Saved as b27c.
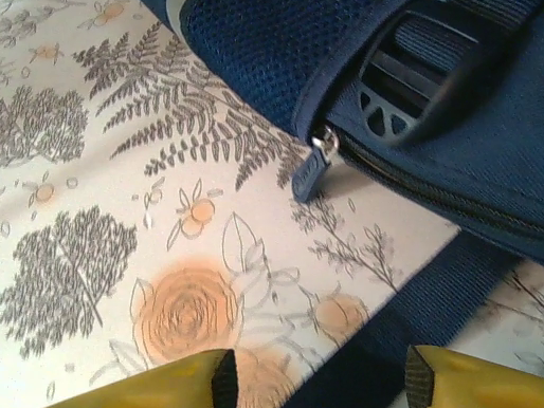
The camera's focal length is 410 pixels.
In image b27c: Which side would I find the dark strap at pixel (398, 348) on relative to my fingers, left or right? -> Horizontally, the dark strap at pixel (398, 348) is offset from the gripper to the right.
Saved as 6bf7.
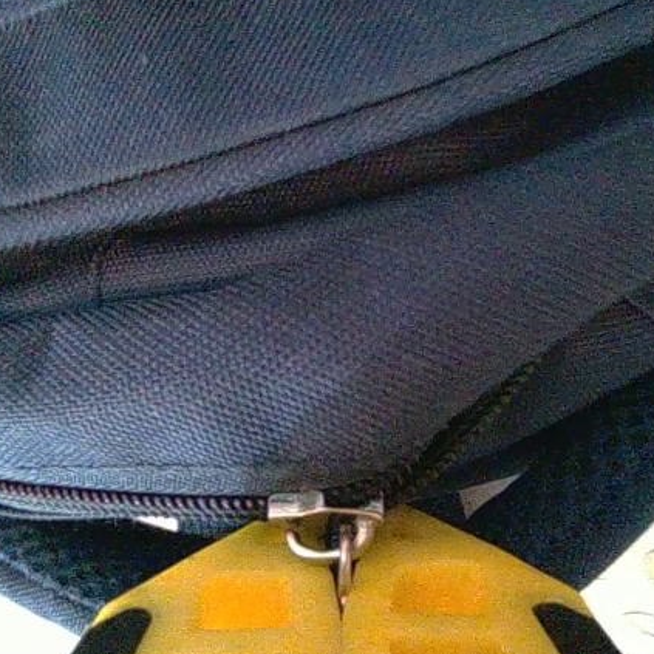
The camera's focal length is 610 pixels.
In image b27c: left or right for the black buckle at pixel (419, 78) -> The lateral correction needed for the black buckle at pixel (419, 78) is to the right.
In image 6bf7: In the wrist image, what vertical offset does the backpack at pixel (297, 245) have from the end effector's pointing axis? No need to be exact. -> In the gripper frame, the vertical correction needed to align with the backpack at pixel (297, 245) is 2 in up.
